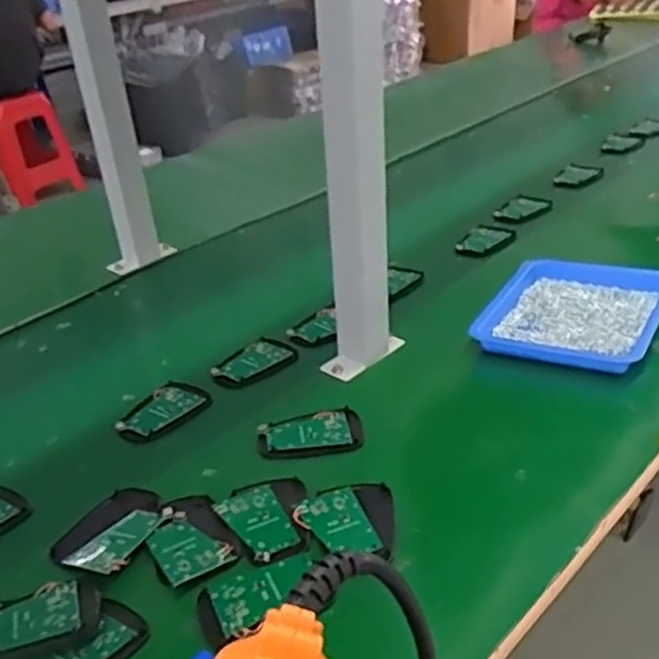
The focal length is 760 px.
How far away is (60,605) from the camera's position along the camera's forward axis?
53.0 centimetres

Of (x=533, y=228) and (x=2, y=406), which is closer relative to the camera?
(x=2, y=406)

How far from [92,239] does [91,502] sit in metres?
0.875

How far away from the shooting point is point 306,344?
2.914 ft

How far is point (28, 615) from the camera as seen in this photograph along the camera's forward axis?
1.727 ft

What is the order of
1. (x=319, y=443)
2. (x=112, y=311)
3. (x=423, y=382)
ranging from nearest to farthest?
(x=319, y=443) → (x=423, y=382) → (x=112, y=311)

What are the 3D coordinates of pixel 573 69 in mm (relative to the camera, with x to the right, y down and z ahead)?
(744, -785, 2406)

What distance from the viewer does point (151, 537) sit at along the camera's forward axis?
1.940 feet

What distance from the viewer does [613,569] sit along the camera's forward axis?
1369 millimetres

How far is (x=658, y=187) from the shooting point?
3.987 ft

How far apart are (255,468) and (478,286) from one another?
1.304ft

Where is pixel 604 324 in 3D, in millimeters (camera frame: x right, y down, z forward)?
(305, -4, 846)

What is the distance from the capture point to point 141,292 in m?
1.089

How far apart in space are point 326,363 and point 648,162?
0.843 m

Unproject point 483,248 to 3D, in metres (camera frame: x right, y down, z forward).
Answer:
(0.220, -0.113, 1.100)

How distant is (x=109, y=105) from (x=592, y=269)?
671 millimetres

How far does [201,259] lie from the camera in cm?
116.6

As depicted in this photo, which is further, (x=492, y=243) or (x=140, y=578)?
(x=492, y=243)

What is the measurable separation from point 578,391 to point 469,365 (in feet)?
0.417

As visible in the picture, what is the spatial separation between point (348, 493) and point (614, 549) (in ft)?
3.170

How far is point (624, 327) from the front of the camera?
833 millimetres

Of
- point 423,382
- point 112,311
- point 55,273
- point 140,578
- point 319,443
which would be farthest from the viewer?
point 55,273

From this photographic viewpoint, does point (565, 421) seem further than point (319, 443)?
Yes
